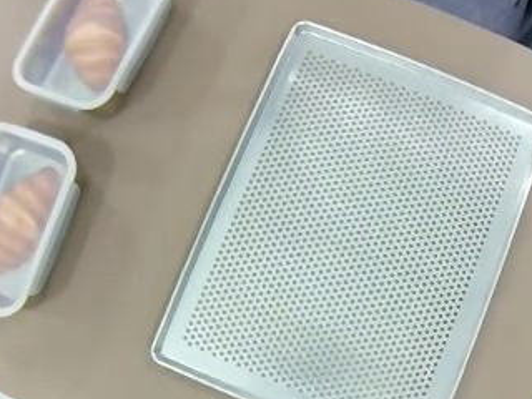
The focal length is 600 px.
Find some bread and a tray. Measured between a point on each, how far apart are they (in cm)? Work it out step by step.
Bread: pixel (14, 220), depth ≈ 59.9 cm
Tray: pixel (331, 296), depth ≈ 62.0 cm
Offset across the image ≈ 35.2 cm
Depth offset = 62.0 - 59.9 = 2.1 cm
Straight-line distance = √(offset across the image² + depth offset²) = √(35.2² + 2.1²) = 35.3 cm
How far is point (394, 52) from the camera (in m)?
0.64
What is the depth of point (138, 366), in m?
0.62
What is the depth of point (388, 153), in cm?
63.1
